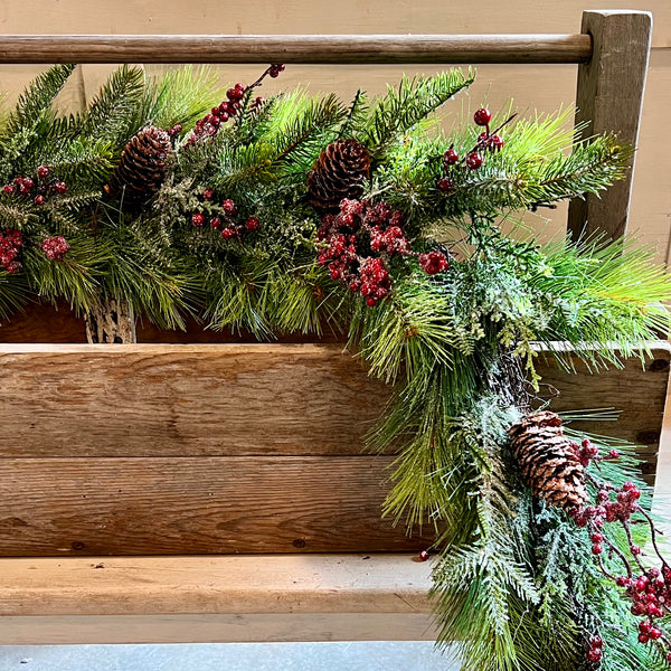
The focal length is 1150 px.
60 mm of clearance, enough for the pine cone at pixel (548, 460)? Yep.
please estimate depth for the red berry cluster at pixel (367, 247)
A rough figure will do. Approx. 903 mm.
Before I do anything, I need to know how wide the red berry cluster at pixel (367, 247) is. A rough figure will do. Approx. 70 mm.
